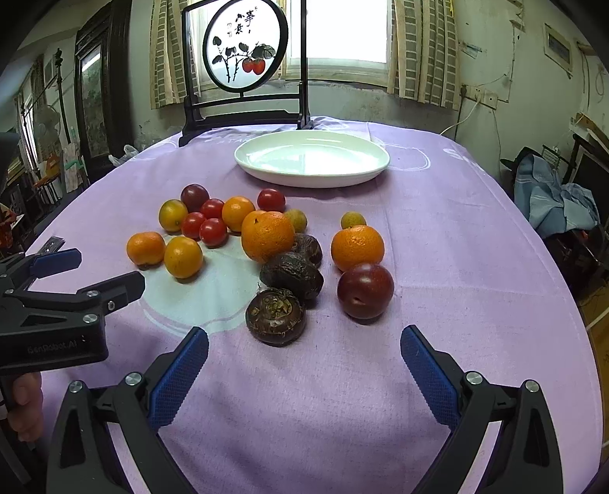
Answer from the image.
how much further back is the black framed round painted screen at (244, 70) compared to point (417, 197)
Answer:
175 mm
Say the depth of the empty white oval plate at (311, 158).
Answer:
406 mm
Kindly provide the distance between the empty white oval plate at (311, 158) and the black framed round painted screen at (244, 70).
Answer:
351 mm
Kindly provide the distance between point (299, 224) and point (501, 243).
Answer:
258 mm
